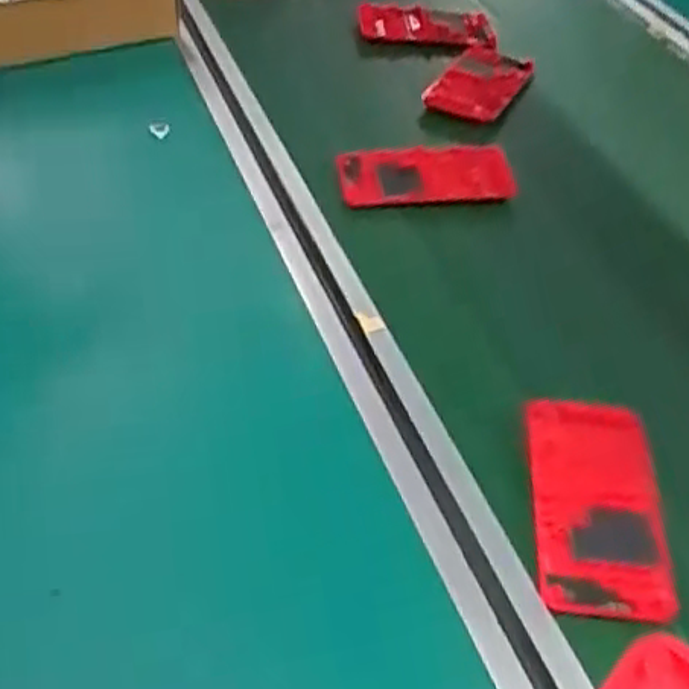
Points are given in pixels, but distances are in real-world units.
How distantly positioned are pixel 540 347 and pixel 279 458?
0.25 m

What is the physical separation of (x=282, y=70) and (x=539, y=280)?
0.33 meters

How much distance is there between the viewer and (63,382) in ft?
2.48

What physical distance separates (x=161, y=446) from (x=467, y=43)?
449mm

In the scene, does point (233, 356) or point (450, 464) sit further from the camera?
point (233, 356)

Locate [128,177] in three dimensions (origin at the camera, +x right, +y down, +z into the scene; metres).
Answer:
(-0.164, -0.127, 0.702)

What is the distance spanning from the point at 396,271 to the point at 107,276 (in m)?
0.23

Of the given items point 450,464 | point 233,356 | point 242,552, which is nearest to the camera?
point 450,464

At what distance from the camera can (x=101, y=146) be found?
0.71 m

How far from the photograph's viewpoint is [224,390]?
2.514ft

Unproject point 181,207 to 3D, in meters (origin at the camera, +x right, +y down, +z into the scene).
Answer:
(-0.124, -0.104, 0.703)

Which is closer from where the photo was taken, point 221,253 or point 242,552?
point 221,253

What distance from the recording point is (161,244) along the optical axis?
0.71 metres

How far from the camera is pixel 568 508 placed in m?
0.46

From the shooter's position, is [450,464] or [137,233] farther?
[137,233]

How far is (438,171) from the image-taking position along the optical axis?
674 mm

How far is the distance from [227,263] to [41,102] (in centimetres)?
19.4

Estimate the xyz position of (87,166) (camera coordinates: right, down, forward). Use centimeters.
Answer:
(-19.7, -13.6, 70.6)

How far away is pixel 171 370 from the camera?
2.488ft

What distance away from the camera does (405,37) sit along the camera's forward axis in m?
0.83

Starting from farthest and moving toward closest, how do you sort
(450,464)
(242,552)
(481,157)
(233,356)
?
(242,552) → (233,356) → (481,157) → (450,464)

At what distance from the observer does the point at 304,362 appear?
75.6 cm

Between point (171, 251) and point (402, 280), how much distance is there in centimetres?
18.1
